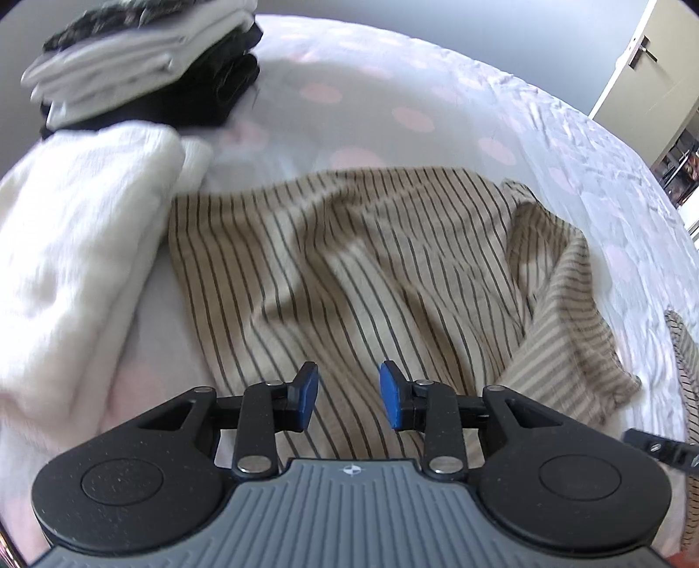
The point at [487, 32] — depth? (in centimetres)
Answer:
120.9cm.
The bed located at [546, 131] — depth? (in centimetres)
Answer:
60.4cm.
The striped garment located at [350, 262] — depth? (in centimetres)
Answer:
26.0cm.
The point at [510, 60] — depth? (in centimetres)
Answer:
129.7cm.
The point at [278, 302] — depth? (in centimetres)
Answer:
23.0cm.
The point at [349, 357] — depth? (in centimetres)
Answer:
23.5cm.
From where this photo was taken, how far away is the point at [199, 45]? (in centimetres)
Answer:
26.1cm.
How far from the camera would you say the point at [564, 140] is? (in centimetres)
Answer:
60.8cm.
